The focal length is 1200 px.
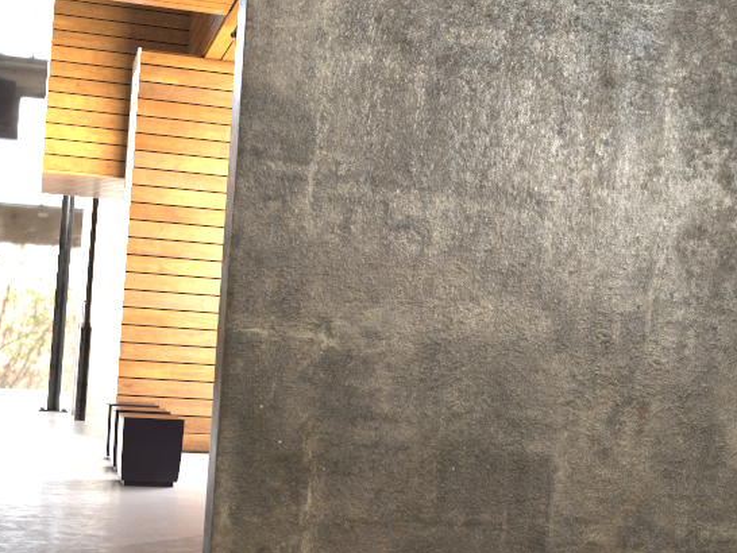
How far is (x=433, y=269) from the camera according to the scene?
325 cm

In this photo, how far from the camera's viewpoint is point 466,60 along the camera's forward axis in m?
3.30

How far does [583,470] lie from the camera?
3332 millimetres

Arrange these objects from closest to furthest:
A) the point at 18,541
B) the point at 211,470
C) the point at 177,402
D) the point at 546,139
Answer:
the point at 211,470, the point at 546,139, the point at 18,541, the point at 177,402

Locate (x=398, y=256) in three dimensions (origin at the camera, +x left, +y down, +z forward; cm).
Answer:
(-8, -5, 322)

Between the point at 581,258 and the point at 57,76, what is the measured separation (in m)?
7.74

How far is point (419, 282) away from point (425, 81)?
21.6 inches

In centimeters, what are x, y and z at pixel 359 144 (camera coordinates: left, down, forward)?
(2, -35, 321)

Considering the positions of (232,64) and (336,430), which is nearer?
(336,430)

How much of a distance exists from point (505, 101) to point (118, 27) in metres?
7.63

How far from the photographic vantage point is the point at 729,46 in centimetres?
352

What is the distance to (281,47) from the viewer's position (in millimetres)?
3165

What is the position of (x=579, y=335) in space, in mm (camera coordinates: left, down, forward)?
(-590, 165, 3350)

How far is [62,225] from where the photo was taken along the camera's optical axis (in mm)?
13731

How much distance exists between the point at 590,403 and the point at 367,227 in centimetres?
80

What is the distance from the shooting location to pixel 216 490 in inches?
120

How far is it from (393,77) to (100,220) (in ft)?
33.5

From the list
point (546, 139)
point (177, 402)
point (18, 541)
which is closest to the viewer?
point (546, 139)

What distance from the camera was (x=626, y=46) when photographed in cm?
343

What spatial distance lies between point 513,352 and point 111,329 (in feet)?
34.0

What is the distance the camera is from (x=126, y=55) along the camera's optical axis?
10.3m

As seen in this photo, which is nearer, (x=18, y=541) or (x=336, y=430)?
(x=336, y=430)

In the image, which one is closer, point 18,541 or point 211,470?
point 211,470
